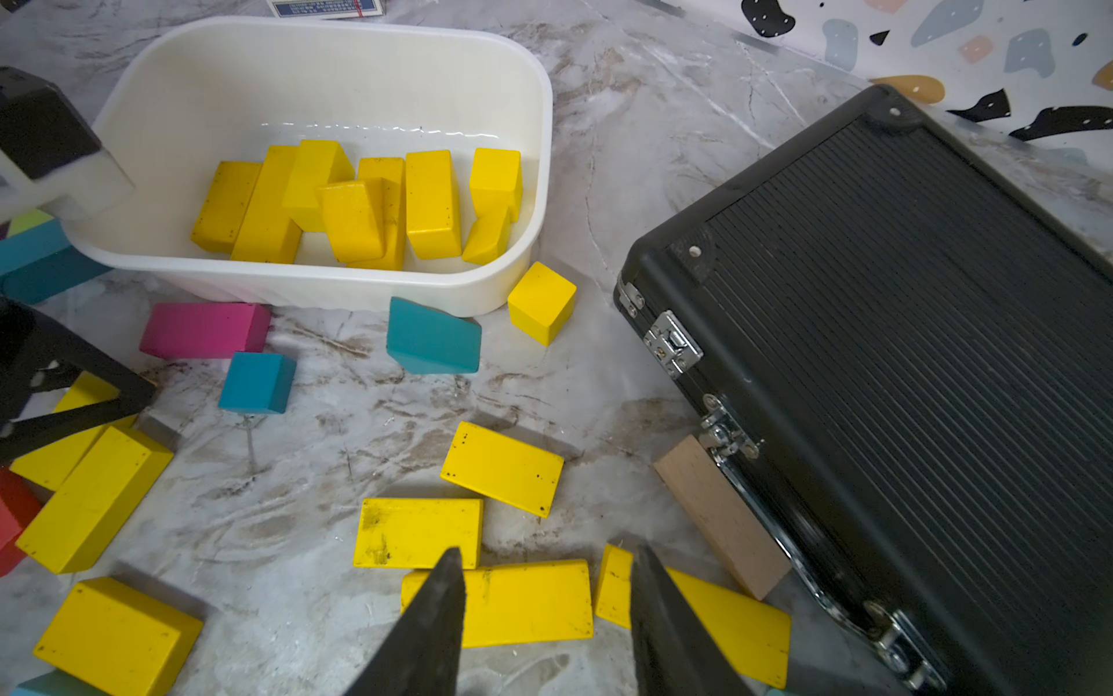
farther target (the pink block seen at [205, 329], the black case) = the pink block
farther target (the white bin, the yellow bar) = the white bin
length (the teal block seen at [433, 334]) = 6 cm
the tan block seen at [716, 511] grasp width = 3 cm
